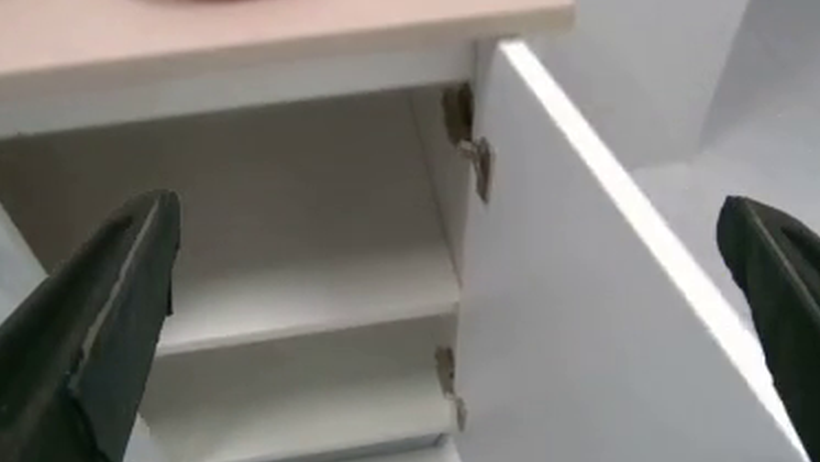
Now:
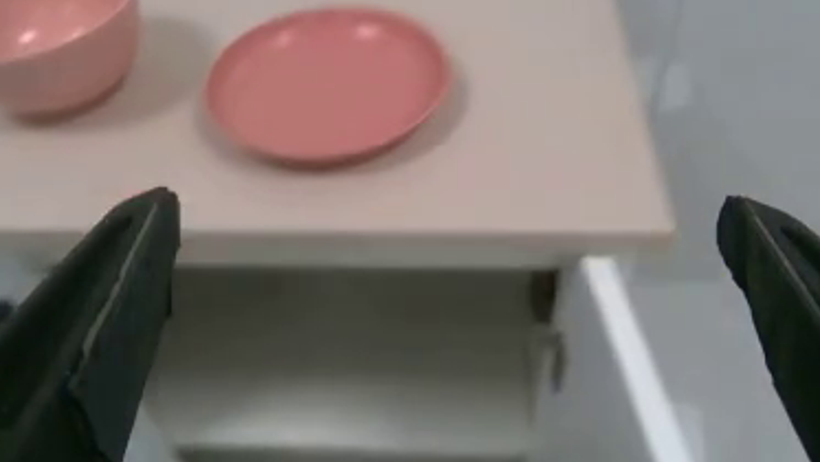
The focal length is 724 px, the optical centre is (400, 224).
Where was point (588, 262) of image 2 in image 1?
[503, 48]
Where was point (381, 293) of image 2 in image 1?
[293, 189]
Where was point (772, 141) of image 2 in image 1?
[623, 25]
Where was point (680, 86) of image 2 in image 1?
out of view
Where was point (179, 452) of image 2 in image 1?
hidden
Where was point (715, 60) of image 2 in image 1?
out of view
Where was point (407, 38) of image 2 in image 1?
out of view
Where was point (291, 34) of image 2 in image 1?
out of view
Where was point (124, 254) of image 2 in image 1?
on the gripper
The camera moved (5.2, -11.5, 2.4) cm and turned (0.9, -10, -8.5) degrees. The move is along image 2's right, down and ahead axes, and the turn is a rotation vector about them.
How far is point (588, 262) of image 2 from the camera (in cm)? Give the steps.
In image 1: (503, 48)
Lens distortion: small
Corrected for the turn = (503, 48) rotated by (-0.9, 10, 8.5) degrees = (661, 80)
Parallax in y = 80 - 262 = -182 px
Pixels from centre = 80 - 224 = -144 px
Depth = (focal length * move down - pixels from centre * move ahead) / parallax = (724 * (-11.5) - (-144) * 2.4) / (-182) = (-8326 - (-345.6)) / (-182) = -7980.4 / (-182) = 43.8 cm
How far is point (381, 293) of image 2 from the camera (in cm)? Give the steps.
In image 1: (293, 189)
Lens distortion: small
Corrected for the turn = (293, 189) rotated by (-0.9, 10, 8.5) degrees = (425, 195)
Parallax in y = 195 - 293 = -98 px
Pixels from centre = 195 - 224 = -29 px
Depth = (focal length * move down - pixels from centre * move ahead) / parallax = (724 * (-11.5) - (-29) * 2.4) / (-98) = (-8326 - (-69.6)) / (-98) = -8256.4 / (-98) = 84.2 cm
